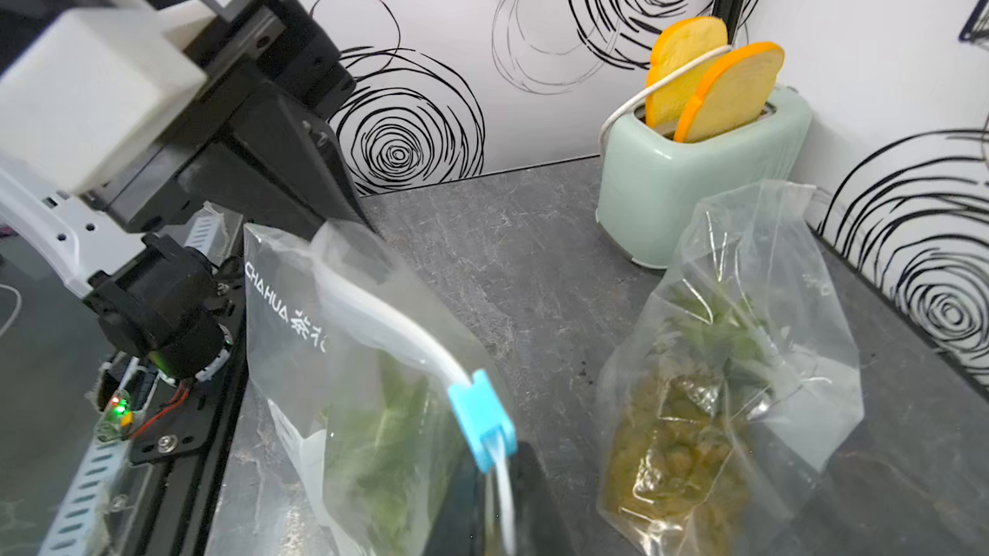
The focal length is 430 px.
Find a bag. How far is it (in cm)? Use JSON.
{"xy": [728, 384], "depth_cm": 30.1}
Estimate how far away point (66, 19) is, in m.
0.077
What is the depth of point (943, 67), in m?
0.425
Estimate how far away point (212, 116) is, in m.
0.150
